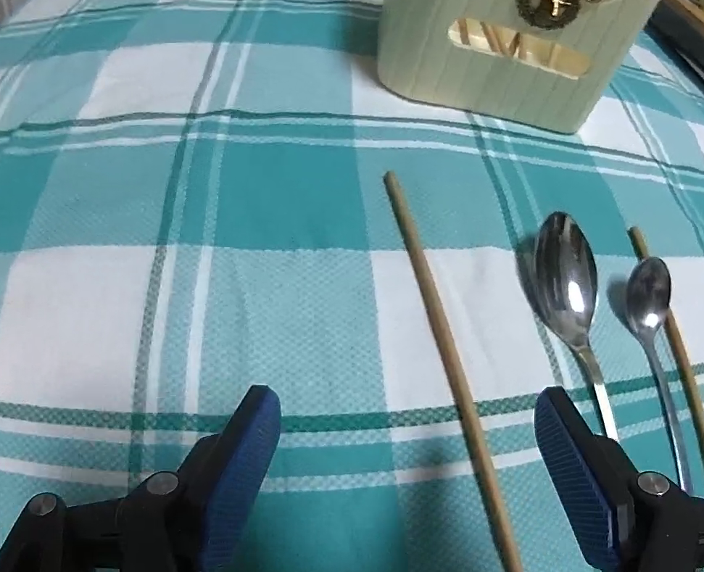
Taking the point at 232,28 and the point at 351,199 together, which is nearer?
the point at 351,199

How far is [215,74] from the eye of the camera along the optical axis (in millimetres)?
260

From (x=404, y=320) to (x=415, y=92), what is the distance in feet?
0.53

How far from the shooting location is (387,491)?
14.9cm

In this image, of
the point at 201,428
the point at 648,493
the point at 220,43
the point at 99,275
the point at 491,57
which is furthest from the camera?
the point at 220,43

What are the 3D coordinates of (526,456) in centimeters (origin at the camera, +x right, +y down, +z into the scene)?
(6.8, 6.9, 16.1)

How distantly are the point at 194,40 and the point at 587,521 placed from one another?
0.35 m

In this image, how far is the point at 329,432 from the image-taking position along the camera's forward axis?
15.9cm

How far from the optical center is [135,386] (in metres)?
0.16

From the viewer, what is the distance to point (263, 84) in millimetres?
260

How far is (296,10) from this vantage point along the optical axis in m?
0.32

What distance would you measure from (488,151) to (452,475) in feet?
0.62

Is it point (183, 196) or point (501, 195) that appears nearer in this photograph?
point (183, 196)

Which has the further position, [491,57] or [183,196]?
[491,57]

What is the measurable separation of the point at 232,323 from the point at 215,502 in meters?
0.11

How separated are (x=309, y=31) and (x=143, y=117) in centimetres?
14.9

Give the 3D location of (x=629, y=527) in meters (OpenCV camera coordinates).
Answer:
(0.048, 0.044, 0.061)

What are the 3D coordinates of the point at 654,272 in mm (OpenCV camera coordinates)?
(156, -7, 194)

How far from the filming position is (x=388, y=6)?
10.03 inches

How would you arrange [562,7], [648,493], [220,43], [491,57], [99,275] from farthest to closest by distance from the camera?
[220,43] → [491,57] → [562,7] → [99,275] → [648,493]

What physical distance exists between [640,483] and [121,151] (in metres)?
0.26

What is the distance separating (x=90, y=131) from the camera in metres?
0.22

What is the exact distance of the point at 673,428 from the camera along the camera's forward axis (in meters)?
0.17
